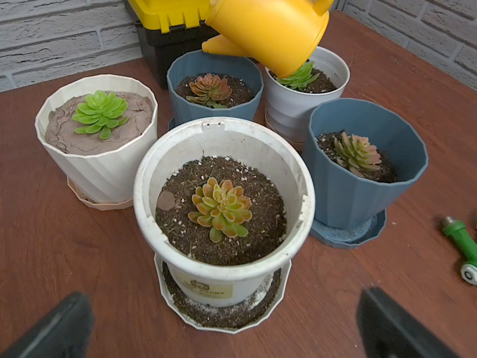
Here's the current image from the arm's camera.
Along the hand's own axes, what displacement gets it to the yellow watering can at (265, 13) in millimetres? 43 mm to the right, 62 mm up and 273 mm forward.
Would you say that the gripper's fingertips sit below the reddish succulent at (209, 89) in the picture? Yes.
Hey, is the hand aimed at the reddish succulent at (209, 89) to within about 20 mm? no
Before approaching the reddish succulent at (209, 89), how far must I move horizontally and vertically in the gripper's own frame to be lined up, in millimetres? The gripper should go 26 mm to the left and 38 mm down.
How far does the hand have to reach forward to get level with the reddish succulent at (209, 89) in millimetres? About 334 mm, forward only.
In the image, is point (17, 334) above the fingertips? No.
